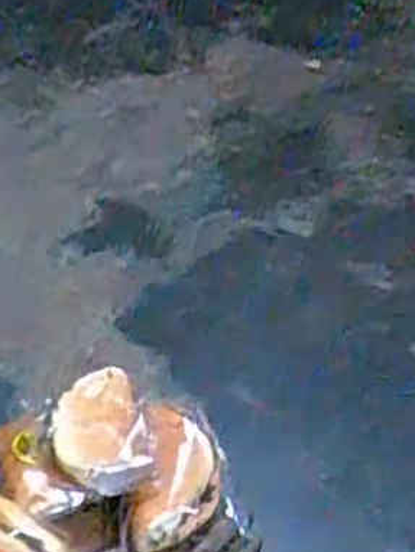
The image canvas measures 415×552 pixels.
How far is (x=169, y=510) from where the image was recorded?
0.763 metres

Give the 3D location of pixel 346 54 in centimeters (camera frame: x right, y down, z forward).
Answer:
(9.4, -14.9, 67.6)

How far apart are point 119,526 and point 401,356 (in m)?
0.326

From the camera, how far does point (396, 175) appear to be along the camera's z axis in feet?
2.573

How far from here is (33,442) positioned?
78.0cm

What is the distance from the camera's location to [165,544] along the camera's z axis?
2.485ft

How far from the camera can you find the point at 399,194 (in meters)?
0.806

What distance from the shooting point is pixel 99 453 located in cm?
76.1

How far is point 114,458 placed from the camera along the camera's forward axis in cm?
76.0

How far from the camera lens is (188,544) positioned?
29.93 inches

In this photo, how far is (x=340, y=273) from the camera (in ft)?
3.146

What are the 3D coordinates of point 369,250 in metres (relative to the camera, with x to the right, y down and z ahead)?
(0.154, -0.023, 0.934)

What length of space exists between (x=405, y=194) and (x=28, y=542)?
405mm

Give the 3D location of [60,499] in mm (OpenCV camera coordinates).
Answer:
(-118, 178, 752)
